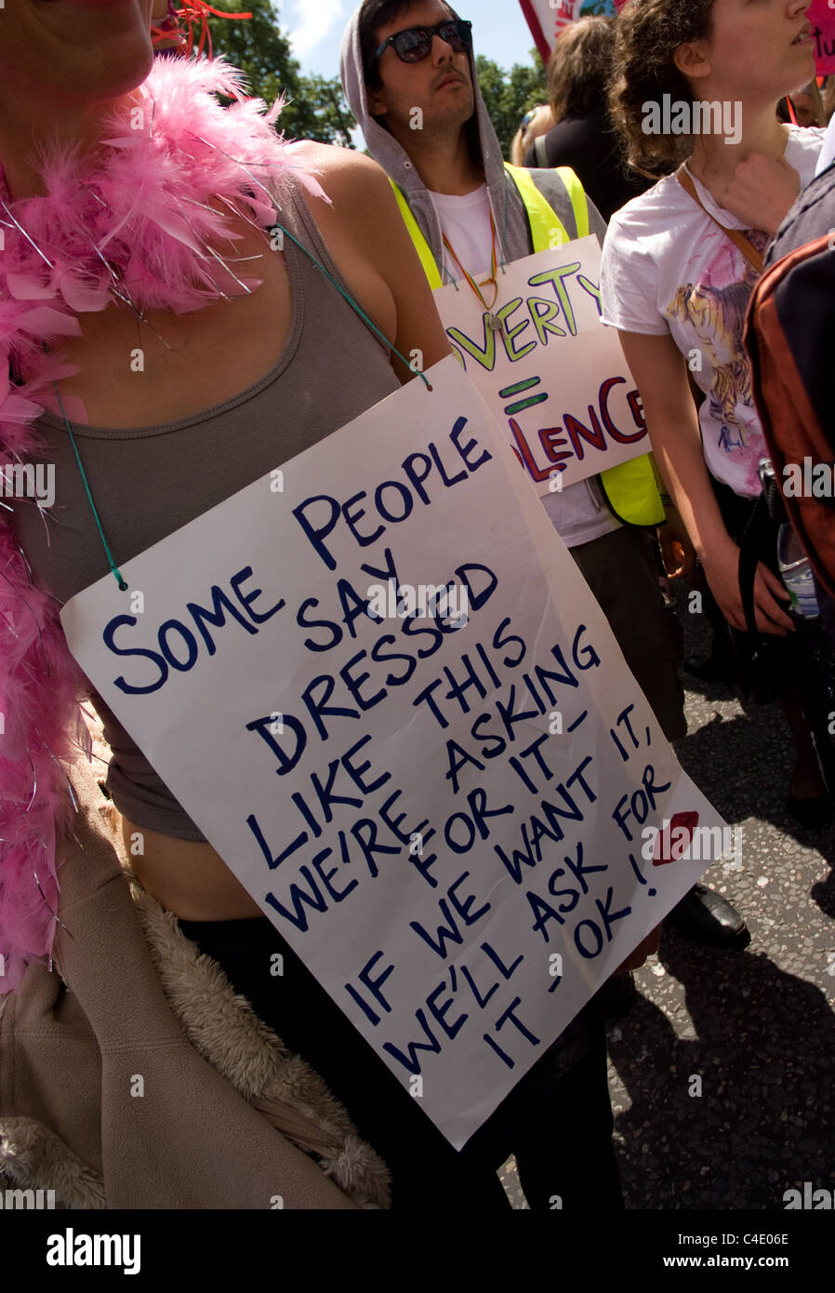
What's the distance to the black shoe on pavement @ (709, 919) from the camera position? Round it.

6 feet

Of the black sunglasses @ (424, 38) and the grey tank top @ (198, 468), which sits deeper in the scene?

the black sunglasses

